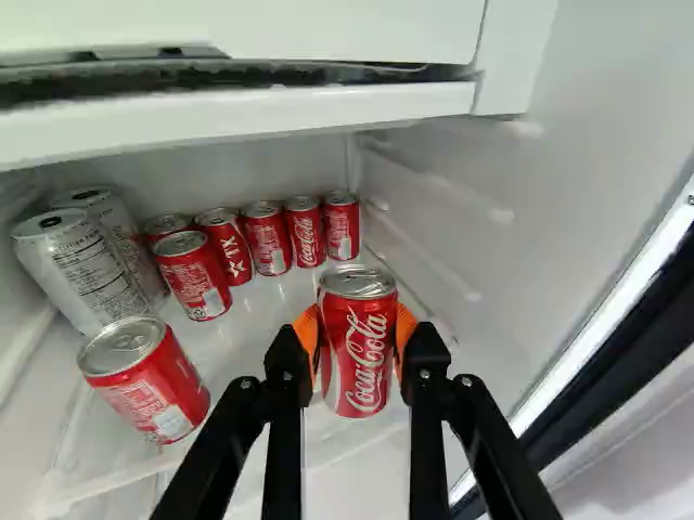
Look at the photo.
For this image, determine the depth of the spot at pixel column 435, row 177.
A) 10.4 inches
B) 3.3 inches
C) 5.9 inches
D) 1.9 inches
A) 10.4 inches

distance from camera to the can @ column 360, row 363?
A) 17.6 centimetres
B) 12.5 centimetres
A) 17.6 centimetres

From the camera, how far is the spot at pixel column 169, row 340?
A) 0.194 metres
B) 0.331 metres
A) 0.194 metres

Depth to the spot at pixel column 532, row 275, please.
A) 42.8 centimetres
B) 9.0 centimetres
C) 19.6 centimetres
C) 19.6 centimetres

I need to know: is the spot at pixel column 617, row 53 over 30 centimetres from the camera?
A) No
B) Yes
A) No

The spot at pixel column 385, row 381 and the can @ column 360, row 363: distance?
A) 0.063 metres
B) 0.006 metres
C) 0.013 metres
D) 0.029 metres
D) 0.029 metres

